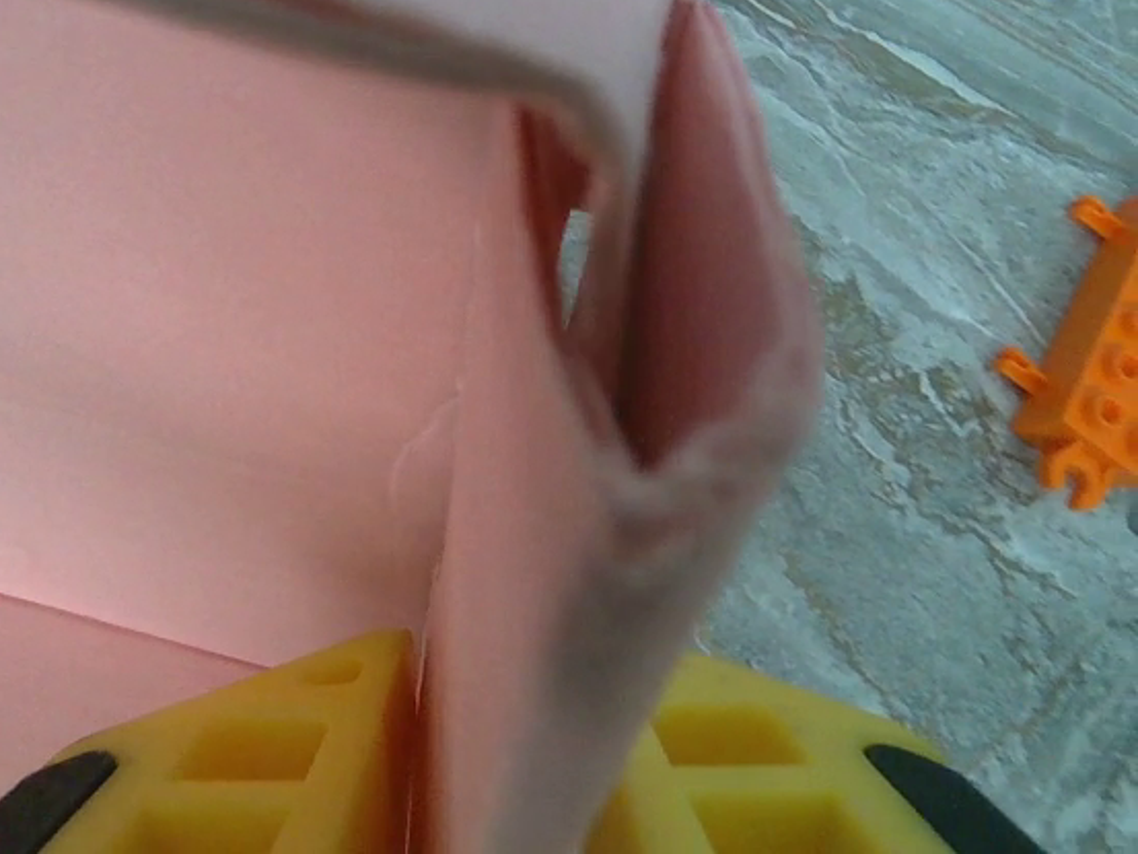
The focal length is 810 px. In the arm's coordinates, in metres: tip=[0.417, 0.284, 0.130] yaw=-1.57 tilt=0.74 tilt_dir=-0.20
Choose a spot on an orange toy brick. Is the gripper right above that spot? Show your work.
Orange toy brick: pixel (1081, 406)
Spot straight below the gripper: (412, 627)
Error right in the image ≈ 0.185 m
Error up in the image ≈ 0.055 m
Image right, in the arm's axes = (cos(yaw), sin(yaw)) = (cos(-1.57), sin(-1.57)) = (0.001, -1.000)
Image up, in the arm's axes = (-sin(yaw), cos(yaw)) = (1.000, 0.001)
Move = error right × image right + error up × image up = 0.185 × (0.001, -1.000) + 0.055 × (1.000, 0.001) = (0.055, -0.185) m
New position = tip + move = (0.417, 0.284) + (0.055, -0.185) = (0.472, 0.099) m
Length of the move = √(0.055² + (-0.185)²) = 0.193 m
Lined up (within 0.02 m)? 0.193 ≥ 0.02, so no
